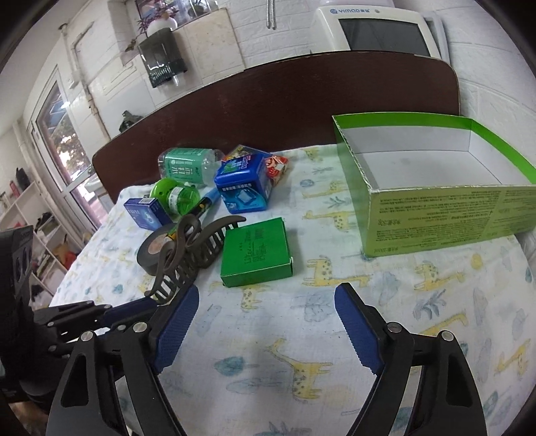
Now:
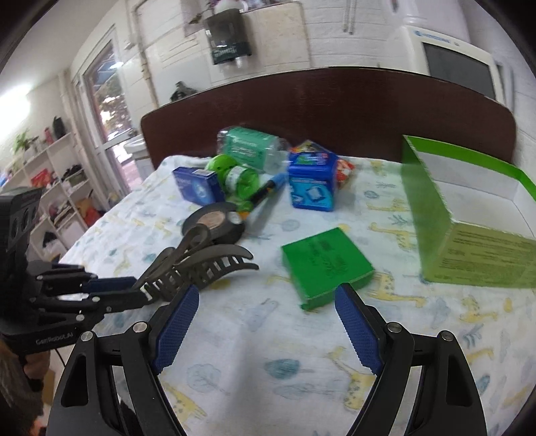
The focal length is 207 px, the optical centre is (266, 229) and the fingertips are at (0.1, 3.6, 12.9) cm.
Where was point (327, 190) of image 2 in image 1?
[255, 191]
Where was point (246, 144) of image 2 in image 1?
[183, 163]
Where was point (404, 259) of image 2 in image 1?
[342, 240]
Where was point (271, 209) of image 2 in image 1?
[211, 220]
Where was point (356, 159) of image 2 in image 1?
[290, 152]
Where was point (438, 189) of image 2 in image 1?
[359, 162]
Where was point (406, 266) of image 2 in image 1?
[345, 246]
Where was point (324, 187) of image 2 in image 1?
[251, 189]
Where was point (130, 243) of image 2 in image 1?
[101, 279]
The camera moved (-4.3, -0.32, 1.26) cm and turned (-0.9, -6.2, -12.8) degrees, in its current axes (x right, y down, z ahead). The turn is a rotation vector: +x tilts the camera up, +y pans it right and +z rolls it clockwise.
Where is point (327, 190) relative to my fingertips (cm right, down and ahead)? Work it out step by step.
Match in image 1: (255, 191)
Lens distortion: too large to triangulate
Depth ≈ 21.1 cm
Right of the camera ≈ 6.5 cm
Down from the camera ≈ -4.1 cm
From the fingertips = (right, down, depth) - fingertips = (6.5, -4.1, 21.1) - (0.1, 3.6, 12.9) = (6.4, -7.7, 8.2) cm
If I closed now, would that point be between the fingertips? no
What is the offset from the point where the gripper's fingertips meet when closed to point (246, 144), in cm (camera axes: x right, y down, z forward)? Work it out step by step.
Match in image 1: (183, 163)
Lens distortion: too large to triangulate
Depth ≈ 29.9 cm
Right of the camera ≈ -3.2 cm
Down from the camera ≈ -13.1 cm
From the fingertips = (right, down, depth) - fingertips = (-3.2, -13.1, 29.9) - (0.1, 3.6, 12.9) = (-3.3, -16.7, 17.0) cm
If I closed now, would that point be between the fingertips? no
